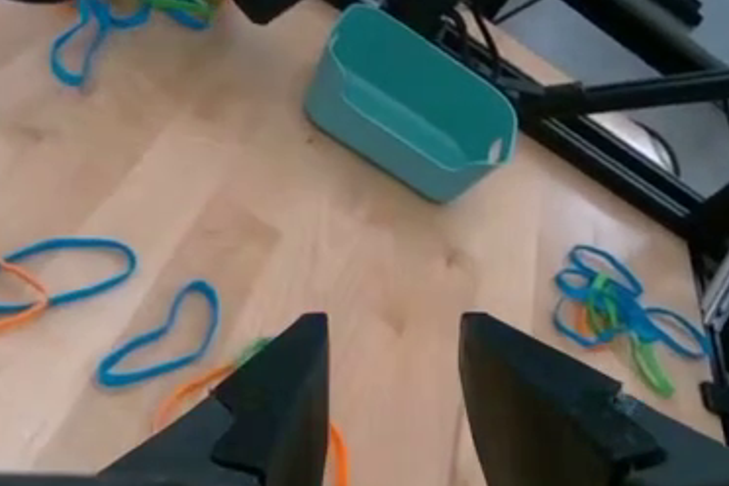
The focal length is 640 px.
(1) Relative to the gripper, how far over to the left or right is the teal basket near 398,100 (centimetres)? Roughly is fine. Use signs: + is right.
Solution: +4
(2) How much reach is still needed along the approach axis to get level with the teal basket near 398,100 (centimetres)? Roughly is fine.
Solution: 44
